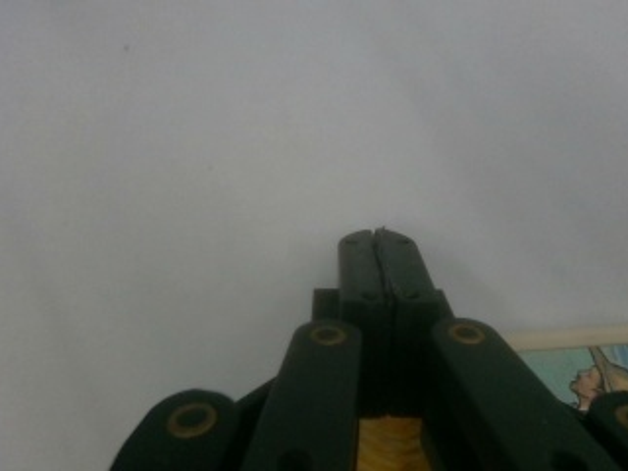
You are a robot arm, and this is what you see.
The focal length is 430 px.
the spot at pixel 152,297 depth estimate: 0.123 metres
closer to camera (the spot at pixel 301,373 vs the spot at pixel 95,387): the spot at pixel 301,373
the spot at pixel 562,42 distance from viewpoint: 0.131 metres
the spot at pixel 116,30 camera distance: 0.148 metres
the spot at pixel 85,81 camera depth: 0.144 metres
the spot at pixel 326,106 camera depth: 0.133 metres
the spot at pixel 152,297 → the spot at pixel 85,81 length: 0.077 metres
